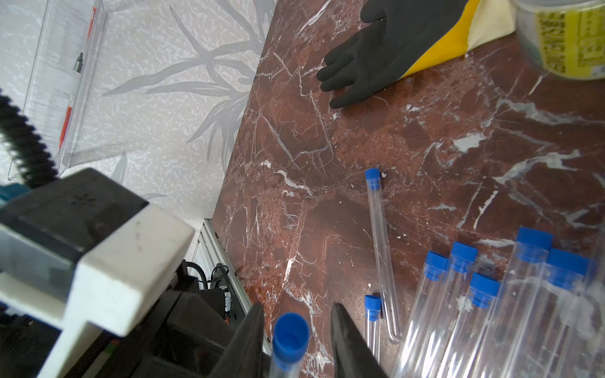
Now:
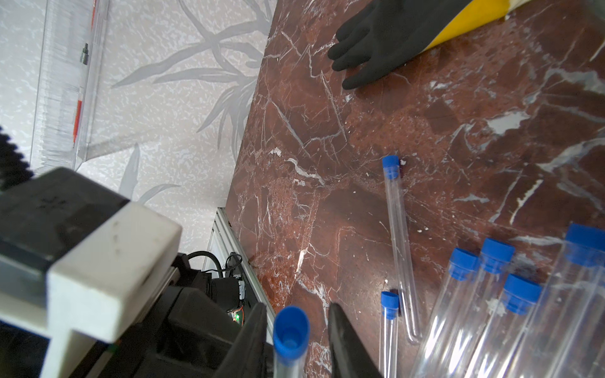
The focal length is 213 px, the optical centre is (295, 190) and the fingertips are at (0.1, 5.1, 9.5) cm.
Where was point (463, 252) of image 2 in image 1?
[436, 255]
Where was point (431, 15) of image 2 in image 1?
[406, 49]
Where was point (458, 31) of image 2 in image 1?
[428, 64]
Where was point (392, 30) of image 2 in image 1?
[374, 59]
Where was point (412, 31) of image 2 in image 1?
[391, 61]
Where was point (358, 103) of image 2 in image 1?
[344, 121]
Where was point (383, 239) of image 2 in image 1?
[367, 246]
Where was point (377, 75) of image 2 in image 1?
[362, 96]
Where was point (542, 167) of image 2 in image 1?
[497, 179]
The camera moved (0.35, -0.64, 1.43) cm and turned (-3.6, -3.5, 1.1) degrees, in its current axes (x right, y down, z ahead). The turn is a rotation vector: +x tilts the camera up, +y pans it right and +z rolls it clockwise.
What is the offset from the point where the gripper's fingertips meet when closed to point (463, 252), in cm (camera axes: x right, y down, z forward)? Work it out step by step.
In image 1: (436, 255)
Lens distortion: small, but non-square pixels can throw off triangulation
Depth by eye: about 15.8 cm
Right of the camera: about 12.6 cm
Down from the camera: about 4.3 cm
Offset = (right, down, depth) - fingertips = (12.6, 4.3, 15.8) - (0.1, 5.1, 9.5) = (12.5, -0.8, 6.3) cm
Between the fingers? no
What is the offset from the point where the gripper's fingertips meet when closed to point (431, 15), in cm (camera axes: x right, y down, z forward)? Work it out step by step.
In image 1: (406, 49)
Lens distortion: small
Without the rotation = (406, 49) rotated by (3.6, 3.5, -1.1) degrees = (426, 21)
Parallax in y = 21 - 15 = 6 px, too small to triangulate
Depth by eye: about 18.6 cm
Right of the camera: about 12.0 cm
Down from the camera: about -14.2 cm
Offset = (right, down, depth) - fingertips = (12.0, -14.2, 18.6) - (0.1, 5.1, 9.5) = (11.9, -19.3, 9.1) cm
Between the fingers? no
